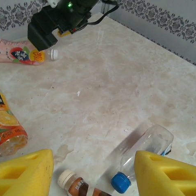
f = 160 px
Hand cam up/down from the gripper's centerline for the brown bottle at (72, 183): Down.
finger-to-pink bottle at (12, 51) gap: 0.449 meters.
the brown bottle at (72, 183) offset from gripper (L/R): 0.037 meters left.
